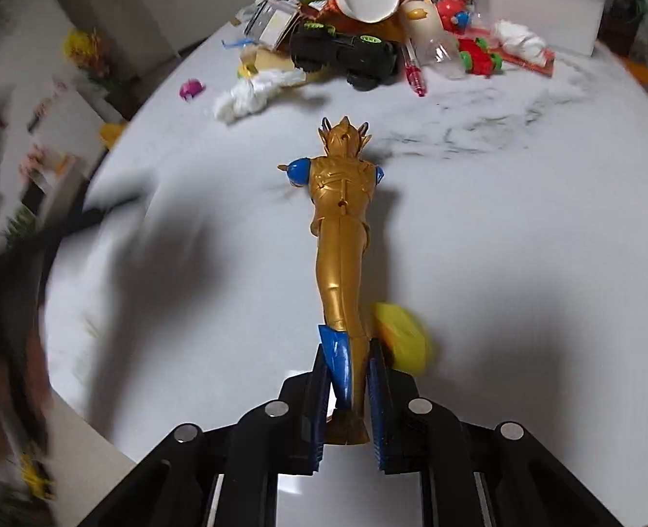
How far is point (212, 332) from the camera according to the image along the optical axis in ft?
0.585

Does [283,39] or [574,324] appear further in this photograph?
[283,39]

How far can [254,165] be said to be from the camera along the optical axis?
23.0cm

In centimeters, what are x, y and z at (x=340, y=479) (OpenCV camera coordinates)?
(0.6, 11.0, 12.3)

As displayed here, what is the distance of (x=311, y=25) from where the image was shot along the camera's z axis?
20.4 centimetres

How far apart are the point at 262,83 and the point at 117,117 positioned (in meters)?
2.889

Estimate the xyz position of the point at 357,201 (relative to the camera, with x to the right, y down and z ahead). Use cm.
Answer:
(1.5, -2.9, 13.8)

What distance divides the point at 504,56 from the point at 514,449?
344mm

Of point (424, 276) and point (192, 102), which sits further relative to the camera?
point (192, 102)

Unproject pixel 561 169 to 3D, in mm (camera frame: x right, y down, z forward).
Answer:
(167, -71, 154)

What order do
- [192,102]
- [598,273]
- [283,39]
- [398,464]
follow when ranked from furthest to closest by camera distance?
[192,102], [283,39], [598,273], [398,464]

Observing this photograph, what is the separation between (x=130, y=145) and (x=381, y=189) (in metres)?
0.385

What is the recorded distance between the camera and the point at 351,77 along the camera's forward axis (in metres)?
0.233

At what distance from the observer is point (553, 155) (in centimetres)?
16.1

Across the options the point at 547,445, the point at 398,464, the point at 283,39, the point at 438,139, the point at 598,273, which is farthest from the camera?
the point at 283,39

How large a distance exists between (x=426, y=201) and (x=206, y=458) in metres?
0.171

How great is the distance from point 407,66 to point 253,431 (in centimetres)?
29.0

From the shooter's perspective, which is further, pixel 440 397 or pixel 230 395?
pixel 230 395

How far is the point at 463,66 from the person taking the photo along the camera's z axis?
0.692 ft

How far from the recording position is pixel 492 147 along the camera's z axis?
17.7 cm

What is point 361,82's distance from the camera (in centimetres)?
23.2

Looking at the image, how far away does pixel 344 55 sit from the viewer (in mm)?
215

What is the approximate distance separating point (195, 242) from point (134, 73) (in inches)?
184.74
